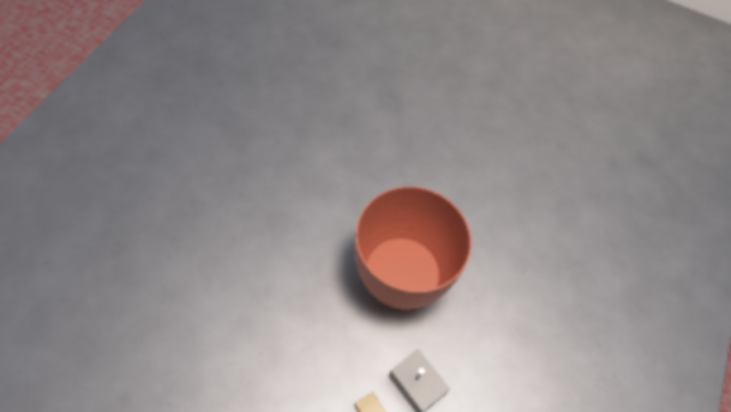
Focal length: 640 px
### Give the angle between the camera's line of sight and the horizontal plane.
roughly 61°

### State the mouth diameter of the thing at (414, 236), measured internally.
roughly 0.157 m

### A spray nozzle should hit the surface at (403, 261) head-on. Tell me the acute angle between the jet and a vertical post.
roughly 0°

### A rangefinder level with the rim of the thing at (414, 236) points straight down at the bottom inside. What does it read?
roughly 0.124 m

